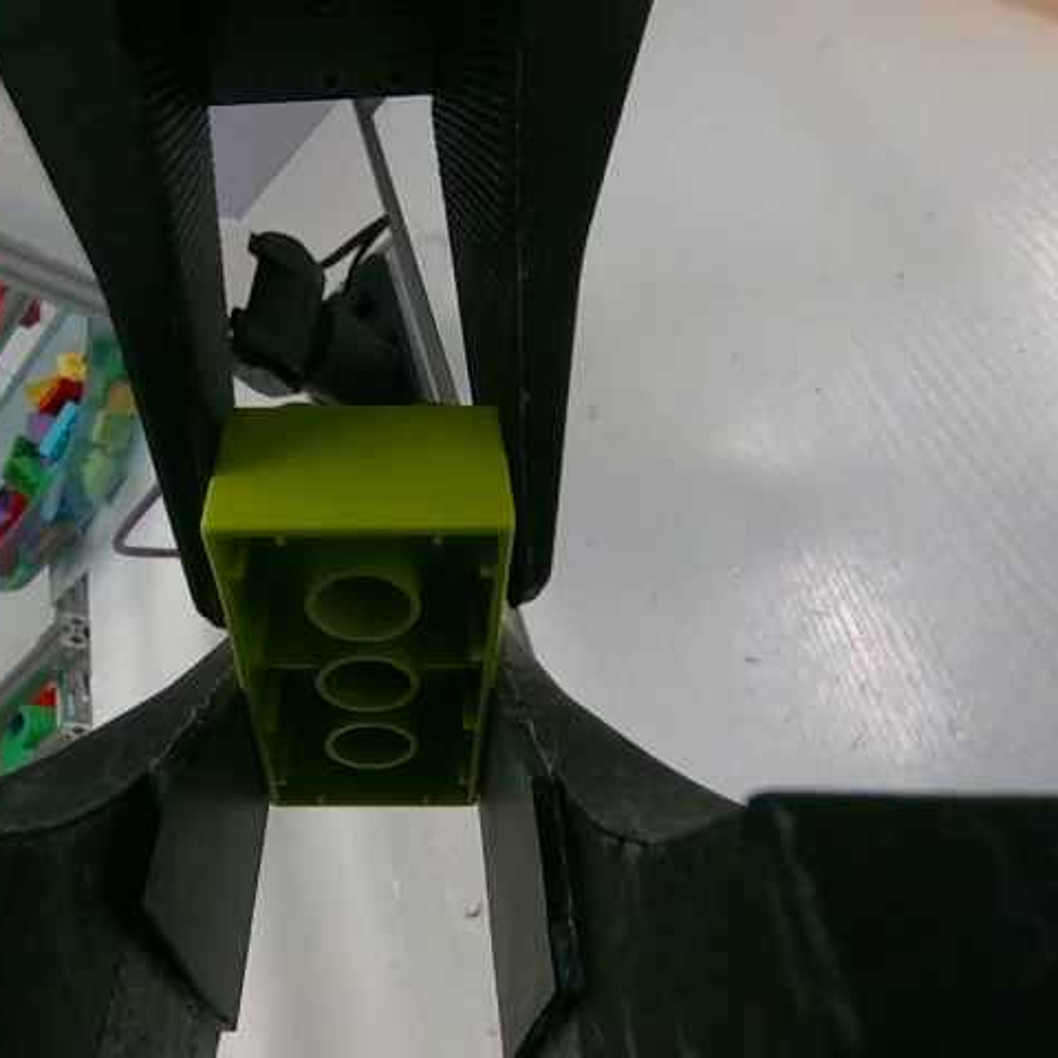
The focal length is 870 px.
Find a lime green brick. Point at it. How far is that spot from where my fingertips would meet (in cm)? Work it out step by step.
Where the fingertips would meet: at (378, 632), depth ≈ 14.9 cm
Lime green brick: at (360, 523), depth ≈ 9.0 cm
Ahead = object depth - fingertip depth = 9.0 - 14.9 = -5.9 cm
Right of the fingertips ≈ 0.0 cm
Down from the fingertips ≈ -1.9 cm
Distance = √(ahead² + right² + down²) = √((-5.9)² + 0.0² + (-1.9)²) = 6.2 cm
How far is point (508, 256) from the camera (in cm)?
9.1
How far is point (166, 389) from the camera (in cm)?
9.3
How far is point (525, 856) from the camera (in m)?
0.078
